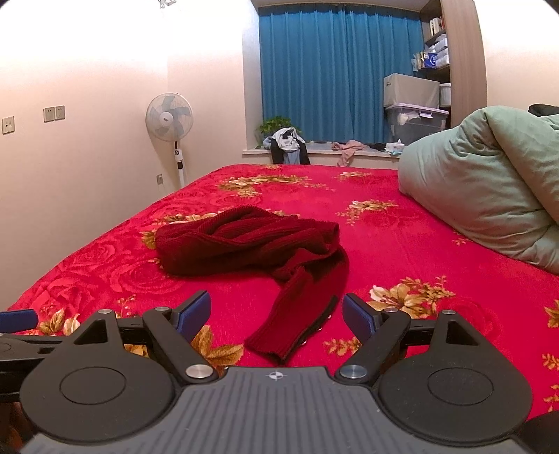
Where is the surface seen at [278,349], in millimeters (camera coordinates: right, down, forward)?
(3, 170, 362)

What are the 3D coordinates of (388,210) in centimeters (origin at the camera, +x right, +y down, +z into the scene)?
(44.0, -9.2, 96.4)

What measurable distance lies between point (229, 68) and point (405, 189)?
1902 millimetres

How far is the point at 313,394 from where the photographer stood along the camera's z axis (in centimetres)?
5.0

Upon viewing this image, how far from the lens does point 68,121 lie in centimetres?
118.4

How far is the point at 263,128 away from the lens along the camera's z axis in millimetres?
2497

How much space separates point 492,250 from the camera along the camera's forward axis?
2.087 ft

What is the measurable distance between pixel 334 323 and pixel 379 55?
2.970 metres

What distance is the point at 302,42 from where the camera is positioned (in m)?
2.360

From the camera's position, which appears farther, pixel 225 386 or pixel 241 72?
pixel 241 72

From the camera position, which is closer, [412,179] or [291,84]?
[412,179]

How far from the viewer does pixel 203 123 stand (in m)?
2.245

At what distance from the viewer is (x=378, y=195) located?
114.7 centimetres

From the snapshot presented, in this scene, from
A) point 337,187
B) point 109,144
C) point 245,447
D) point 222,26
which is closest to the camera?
point 245,447

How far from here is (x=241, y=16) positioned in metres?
1.878

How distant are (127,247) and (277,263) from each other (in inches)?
19.00

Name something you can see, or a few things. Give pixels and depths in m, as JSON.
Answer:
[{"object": "green duvet", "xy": [489, 182], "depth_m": 0.602}]

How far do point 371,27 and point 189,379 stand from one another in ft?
10.834
